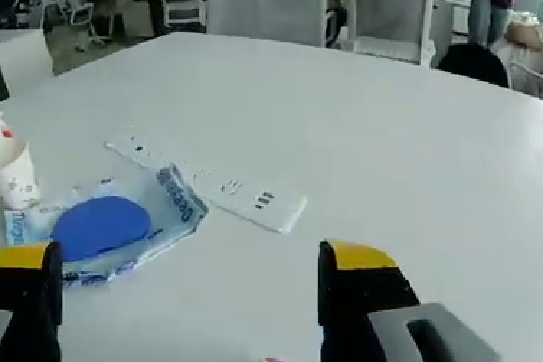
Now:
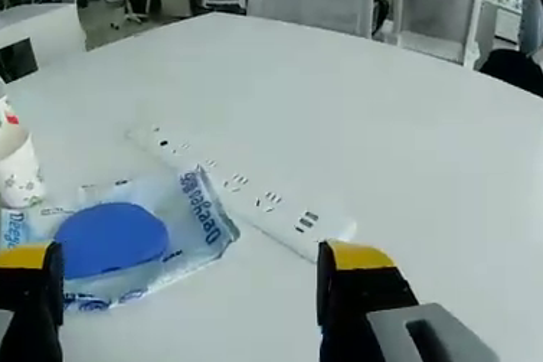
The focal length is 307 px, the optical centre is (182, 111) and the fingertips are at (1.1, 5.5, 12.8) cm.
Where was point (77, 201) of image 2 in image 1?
[70, 199]
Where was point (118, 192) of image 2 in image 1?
[104, 189]
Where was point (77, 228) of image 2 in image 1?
[72, 221]
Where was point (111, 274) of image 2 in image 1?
[106, 254]
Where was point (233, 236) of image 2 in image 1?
[203, 212]
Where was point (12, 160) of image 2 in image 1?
[13, 167]
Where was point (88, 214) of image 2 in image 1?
[81, 208]
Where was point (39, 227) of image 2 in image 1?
[39, 222]
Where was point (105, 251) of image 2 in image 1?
[99, 236]
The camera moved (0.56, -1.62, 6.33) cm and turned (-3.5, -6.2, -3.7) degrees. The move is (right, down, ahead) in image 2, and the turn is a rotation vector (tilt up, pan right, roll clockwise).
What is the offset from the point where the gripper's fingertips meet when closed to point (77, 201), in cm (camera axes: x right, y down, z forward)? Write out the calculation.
Same point in image 1: (70, 199)
Lens distortion: large, but it mostly cancels out here
With the camera's turn undone = (70, 199) rotated by (3.5, 6.2, 3.7) degrees = (103, 171)
Disparity in y = 171 − 201 = -30 px
Pixels from centre = 171 − 111 = 60 px
Depth = (focal length × move down − pixels from centre × move ahead) ÷ disparity = (307 × (-1.62) − 60 × 6.33) ÷ (-30) = (-497.34 − 379.8) ÷ (-30) = -877.14 ÷ (-30) = 29.2 cm
Right of the camera ≈ -10.8 cm
Down from the camera ≈ 9.2 cm
From the fingertips = (right, down, depth) − fingertips = (-10.8, 9.2, 29.2) − (1.1, 5.5, 12.8) = (-11.9, 3.7, 16.4) cm
Would closing now pinch that exact spot? no
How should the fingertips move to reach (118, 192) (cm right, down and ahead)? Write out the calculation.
Same point in image 1: (104, 189)
Lens distortion: small
With the camera's turn undone = (104, 189) rotated by (3.5, 6.2, 3.7) degrees = (135, 164)
Disparity in y = 164 − 192 = -28 px
Pixels from centre = 164 − 111 = 53 px
Depth = (focal length × move down − pixels from centre × move ahead) ÷ disparity = (307 × (-1.62) − 53 × 6.33) ÷ (-28) = (-497.34 − 335.49) ÷ (-28) = -832.83 ÷ (-28) = 29.7 cm
Right of the camera ≈ -6.4 cm
Down from the camera ≈ 8.2 cm
From the fingertips = (right, down, depth) − fingertips = (-6.4, 8.2, 29.7) − (1.1, 5.5, 12.8) = (-7.5, 2.7, 16.9) cm
Would closing now pinch that exact spot? no
